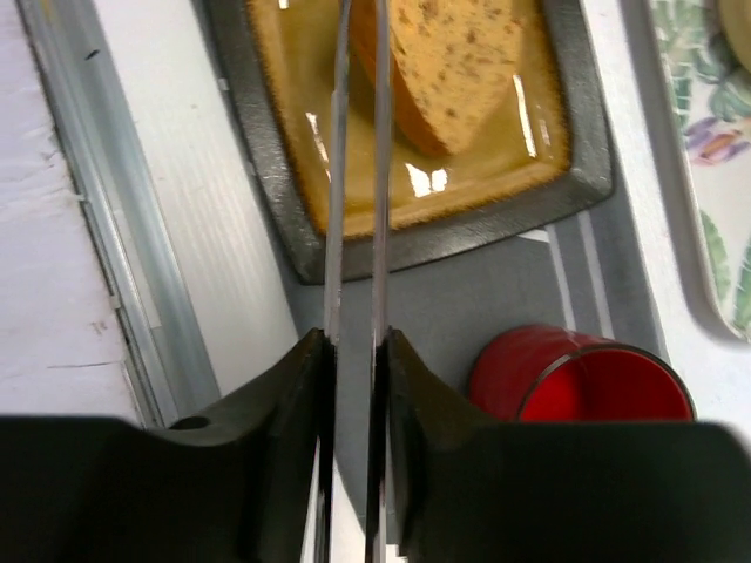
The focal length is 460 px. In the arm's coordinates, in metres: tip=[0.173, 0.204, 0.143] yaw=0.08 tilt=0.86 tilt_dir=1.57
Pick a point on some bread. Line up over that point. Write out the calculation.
Bread: pixel (454, 47)
Going straight down, the gripper lands at: (346, 310)
Offset right in the image ≈ 0.052 m
Offset up in the image ≈ 0.135 m
Image right, in the arm's axes = (cos(yaw), sin(yaw)) = (cos(0.08), sin(0.08)) = (0.997, 0.080)
Image up, in the arm's axes = (-sin(yaw), cos(yaw)) = (-0.080, 0.997)
Move = offset right · image right + offset up · image up = 0.052 · (0.997, 0.080) + 0.135 · (-0.080, 0.997) = (0.041, 0.139) m
Target = tip + move = (0.173, 0.204) + (0.041, 0.139) = (0.214, 0.343) m
Distance to move = √(0.041² + 0.139²) = 0.145 m
Lined up already (within 0.02 m)? 0.145 ≥ 0.02, so no
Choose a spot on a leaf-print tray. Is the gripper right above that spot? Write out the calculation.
Leaf-print tray: pixel (708, 82)
Going straight down, the gripper lands at: (346, 310)
Offset right in the image ≈ 0.223 m
Offset up in the image ≈ 0.142 m
Image right, in the arm's axes = (cos(yaw), sin(yaw)) = (cos(0.08), sin(0.08)) = (0.997, 0.080)
Image up, in the arm's axes = (-sin(yaw), cos(yaw)) = (-0.080, 0.997)
Move = offset right · image right + offset up · image up = 0.223 · (0.997, 0.080) + 0.142 · (-0.080, 0.997) = (0.211, 0.159) m
Target = tip + move = (0.173, 0.204) + (0.211, 0.159) = (0.384, 0.363) m
Distance to move = √(0.211² + 0.159²) = 0.264 m
Lined up (within 0.02 m)? 0.264 ≥ 0.02, so no
